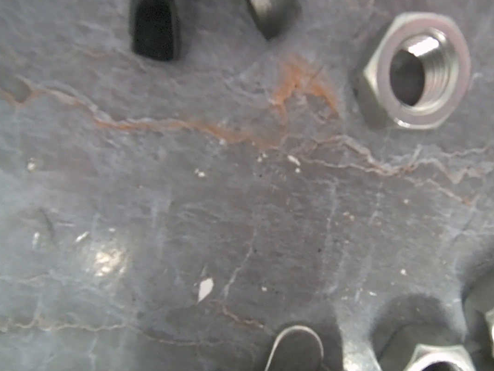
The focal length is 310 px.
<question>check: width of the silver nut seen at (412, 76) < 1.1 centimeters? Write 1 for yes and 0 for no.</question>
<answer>0</answer>
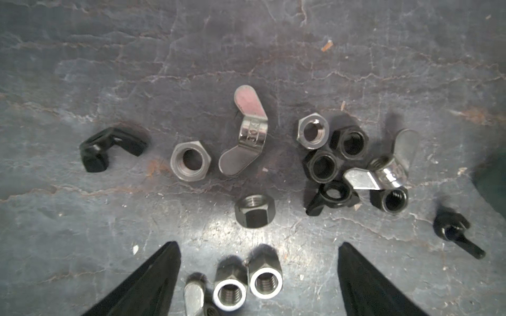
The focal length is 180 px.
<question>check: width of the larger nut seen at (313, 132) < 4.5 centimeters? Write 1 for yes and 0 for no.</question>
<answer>1</answer>
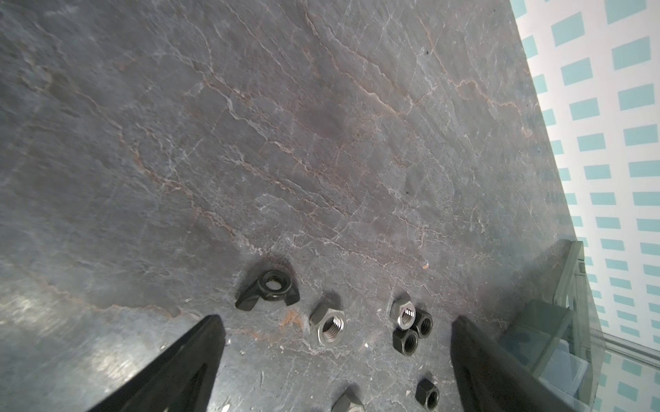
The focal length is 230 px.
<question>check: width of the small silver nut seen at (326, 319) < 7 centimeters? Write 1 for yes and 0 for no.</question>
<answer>1</answer>
